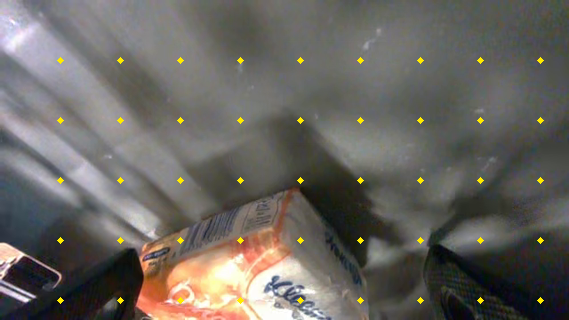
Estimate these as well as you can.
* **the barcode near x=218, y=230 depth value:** 0.09 m.
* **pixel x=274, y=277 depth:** 0.07 m.
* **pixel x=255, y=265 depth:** 0.07 m.
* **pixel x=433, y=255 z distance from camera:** 0.09 m.
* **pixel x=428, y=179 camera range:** 0.08 m.
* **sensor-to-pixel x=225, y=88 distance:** 0.07 m.
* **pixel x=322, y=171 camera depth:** 0.08 m.
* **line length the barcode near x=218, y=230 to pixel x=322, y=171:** 0.04 m.
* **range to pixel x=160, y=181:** 0.09 m.
